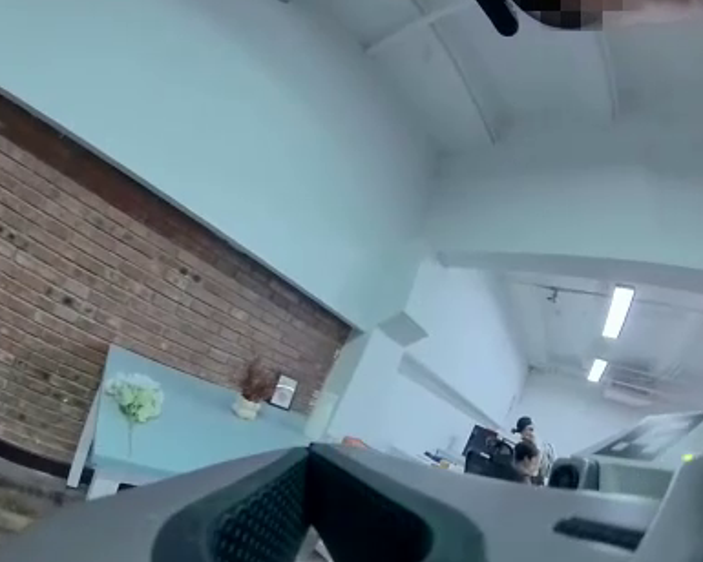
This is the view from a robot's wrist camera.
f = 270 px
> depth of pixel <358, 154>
1684 mm
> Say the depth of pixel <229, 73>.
1075 mm
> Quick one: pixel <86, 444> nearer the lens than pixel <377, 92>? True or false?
true
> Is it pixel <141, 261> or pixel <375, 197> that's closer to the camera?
pixel <141, 261>
